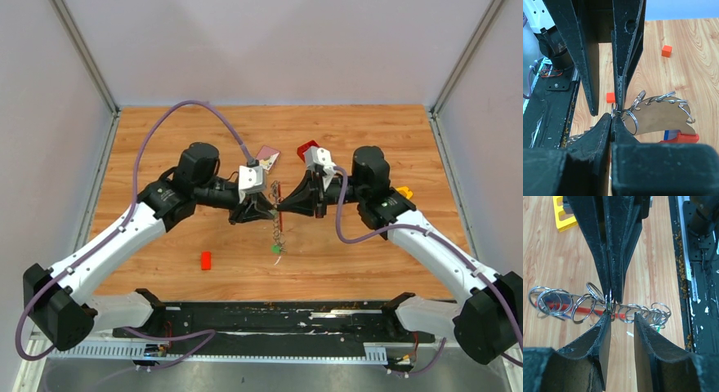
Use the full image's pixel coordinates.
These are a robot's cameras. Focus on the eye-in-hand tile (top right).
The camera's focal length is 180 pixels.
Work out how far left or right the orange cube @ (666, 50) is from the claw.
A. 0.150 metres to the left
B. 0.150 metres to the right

B

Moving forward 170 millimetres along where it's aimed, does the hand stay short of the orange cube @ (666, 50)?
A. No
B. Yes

B

